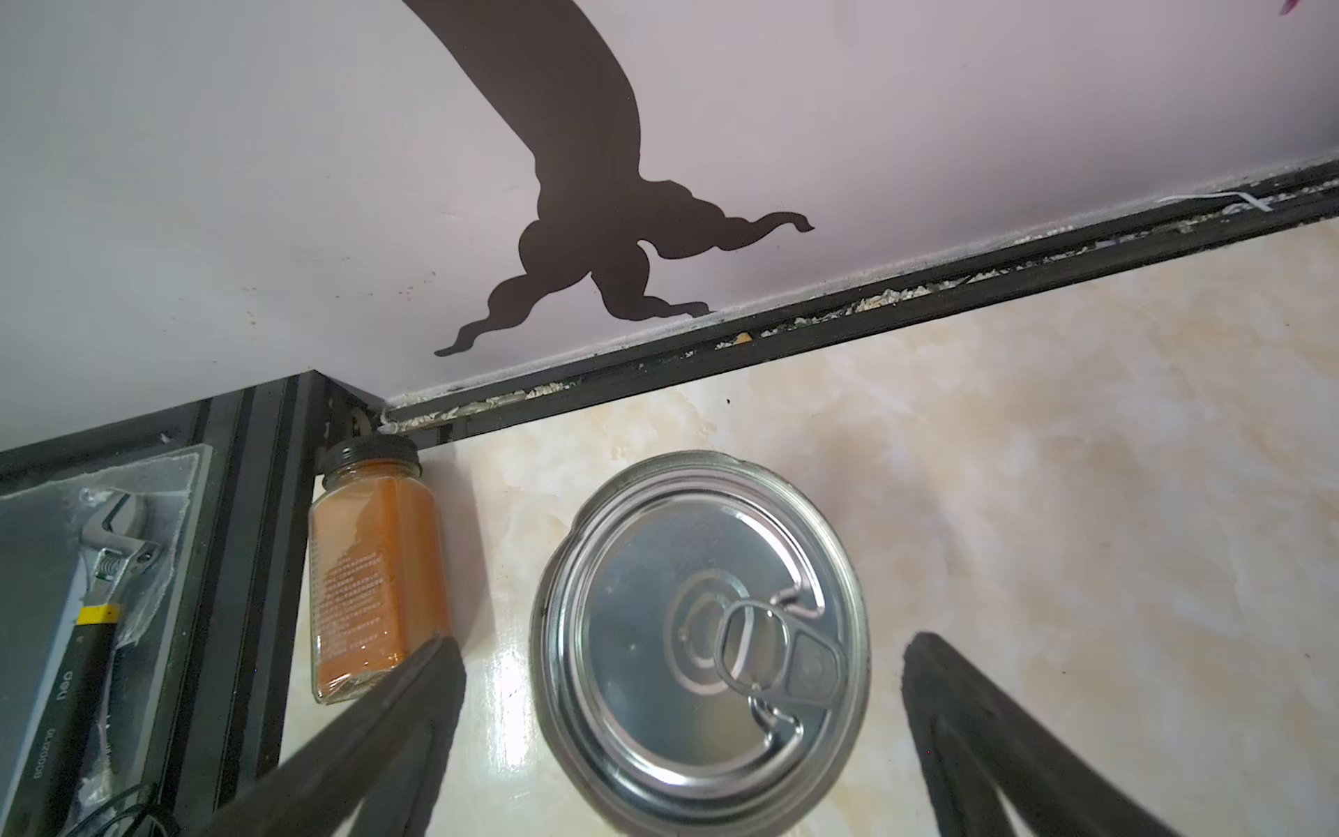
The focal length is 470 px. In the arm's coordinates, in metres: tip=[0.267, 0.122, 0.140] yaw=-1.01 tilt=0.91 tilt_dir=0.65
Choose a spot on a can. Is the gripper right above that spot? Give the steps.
Can: pixel (699, 629)
Going straight down, the gripper lands at: (684, 661)
Gap right in the image: about 0.004 m
Gap up in the image: about 0.007 m
Image right, in the arm's axes = (cos(yaw), sin(yaw)) = (cos(-1.01), sin(-1.01)) = (0.532, -0.847)
Image up, in the arm's axes = (-sin(yaw), cos(yaw)) = (0.847, 0.532)
Move = gap right * image right + gap up * image up = 0.004 * (0.532, -0.847) + 0.007 * (0.847, 0.532) = (0.008, 0.000) m
Target = tip + move = (0.267, 0.122) + (0.008, 0.000) = (0.275, 0.122) m
Length of the move = sqrt(0.008^2 + 0.000^2) = 0.008 m
Lined up (within 0.02 m)? 0.008 < 0.02, so yes
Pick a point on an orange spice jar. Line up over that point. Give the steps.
Orange spice jar: pixel (379, 573)
Going straight down, the gripper lands at: (684, 661)
Gap right in the image: about -0.139 m
Gap up in the image: about 0.029 m
Image right, in the arm's axes = (cos(yaw), sin(yaw)) = (cos(-1.01), sin(-1.01)) = (0.532, -0.847)
Image up, in the arm's axes = (-sin(yaw), cos(yaw)) = (0.847, 0.532)
Move = gap right * image right + gap up * image up = -0.139 * (0.532, -0.847) + 0.029 * (0.847, 0.532) = (-0.049, 0.133) m
Target = tip + move = (0.267, 0.122) + (-0.049, 0.133) = (0.218, 0.255) m
Length of the move = sqrt((-0.049)^2 + 0.133^2) = 0.142 m
Lined up before the move (within 0.02 m)? 0.142 >= 0.02, so no
